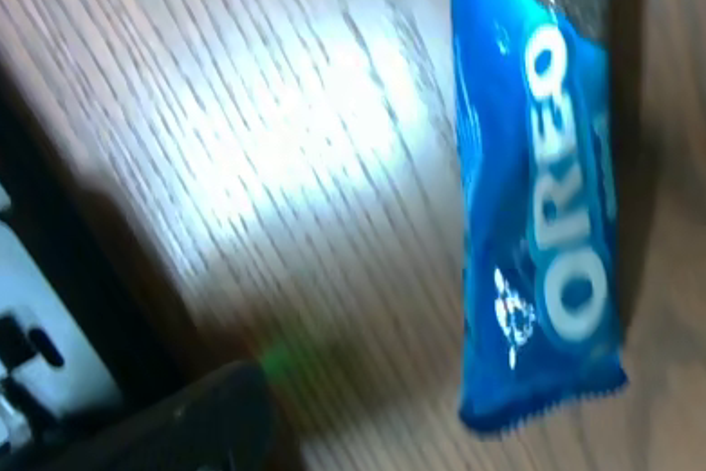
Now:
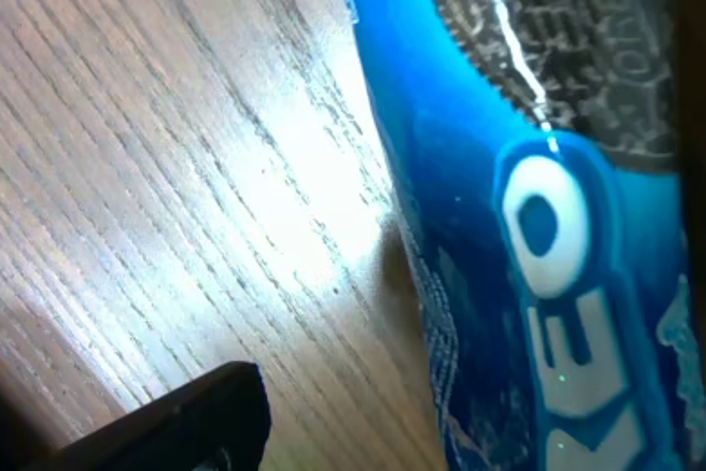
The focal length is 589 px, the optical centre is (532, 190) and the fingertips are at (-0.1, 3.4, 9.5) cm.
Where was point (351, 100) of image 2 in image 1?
[420, 26]
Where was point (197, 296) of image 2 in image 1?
[296, 154]
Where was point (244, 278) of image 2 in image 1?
[331, 138]
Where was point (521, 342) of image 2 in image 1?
[525, 123]
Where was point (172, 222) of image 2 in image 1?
[287, 96]
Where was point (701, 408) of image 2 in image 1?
[611, 183]
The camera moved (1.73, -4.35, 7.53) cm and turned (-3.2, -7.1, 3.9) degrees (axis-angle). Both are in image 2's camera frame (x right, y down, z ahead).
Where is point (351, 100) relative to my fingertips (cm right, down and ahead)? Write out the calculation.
Match in image 1: (420, 26)
Lens distortion: small
Corrected for the turn = (420, 26) rotated by (3.2, 7.1, -3.9) degrees = (481, -1)
Shift in x = 481 - 351 = 130 px
Pixels from centre = 481 - 532 = -51 px
Depth = (focal length × move right - pixels from centre × move ahead) / shift = (589 × 1.73 - (-51) × 7.53) / 130 = (1018.97 - (-384.03)) / 130 = 1403 / 130 = 10.8 cm
Right of the camera = (x - centre x) × depth / focal length = (351 - 532) × 10.8 / 589 = -3.3 cm
Down from the camera = (y - centre y) × depth / focal length = (100 - 190) × 10.8 / 589 = -1.7 cm
From the fingertips = (right, down, depth) - fingertips = (-3.3, -1.7, 10.8) - (-0.1, 3.4, 9.5) = (-3.2, -5.1, 1.3) cm
Would closing now pinch that exact spot? no
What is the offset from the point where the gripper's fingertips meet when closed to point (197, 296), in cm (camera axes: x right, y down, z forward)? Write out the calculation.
Match in image 1: (296, 154)
Lens distortion: small
Corrected for the turn = (296, 154) rotated by (3.2, 7.1, -3.9) degrees = (373, 136)
Shift in x = 373 - 197 = 176 px
Pixels from centre = 373 - 532 = -159 px
Depth = (focal length × move right - pixels from centre × move ahead) / shift = (589 × 1.73 - (-159) × 7.53) / 176 = (1018.97 - (-1197.27)) / 176 = 2216.24 / 176 = 12.6 cm
Right of the camera = (x - centre x) × depth / focal length = (197 - 532) × 12.6 / 589 = -7.2 cm
Down from the camera = (y - centre y) × depth / focal length = (296 - 190) × 12.6 / 589 = 2.3 cm
From the fingertips = (right, down, depth) - fingertips = (-7.2, 2.3, 12.6) - (-0.1, 3.4, 9.5) = (-7.1, -1.1, 3.1) cm
Would closing now pinch that exact spot? no
